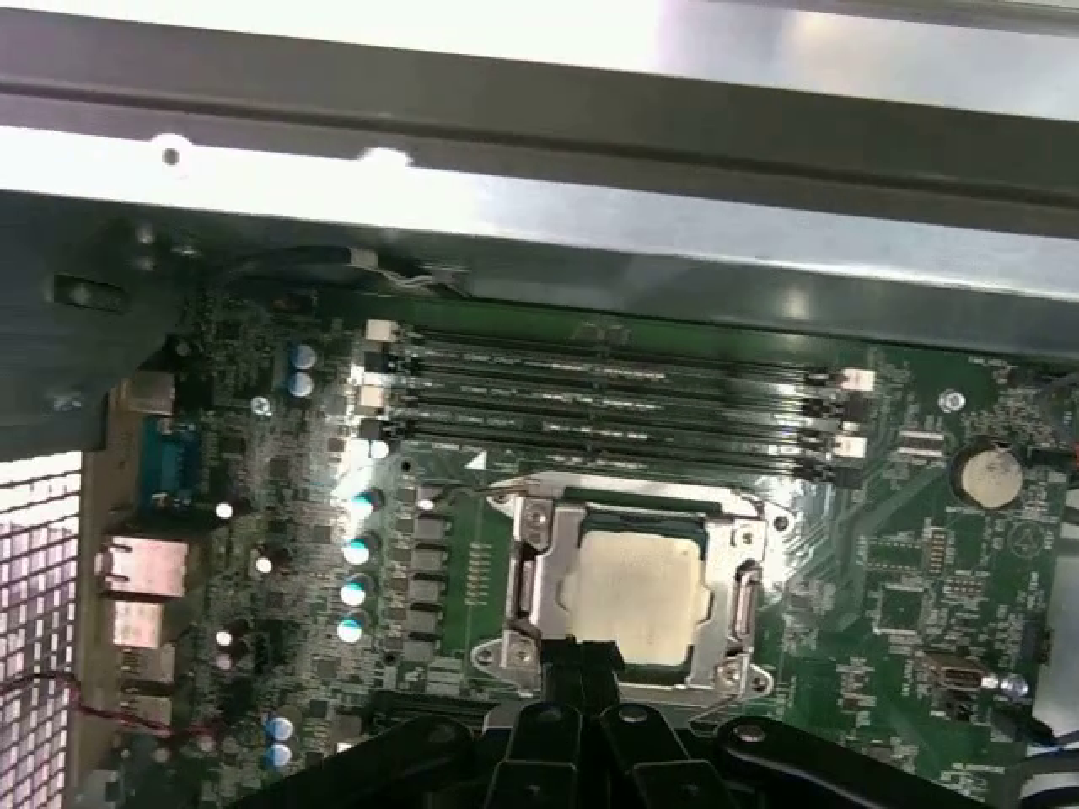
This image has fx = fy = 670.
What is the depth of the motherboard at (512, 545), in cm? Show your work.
Physical size ≈ 30.8 cm
Edges: (110, 551), (1054, 538)
Apparent size = sqrt((1054 - 110)^2 + (551 - 538)^2) = 944 px
Depth = focal length * physical size / apparent size = 670 * 30.8 / 944 = 21.9 cm
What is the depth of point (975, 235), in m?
0.073
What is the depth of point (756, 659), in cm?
23.1
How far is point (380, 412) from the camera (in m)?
0.214
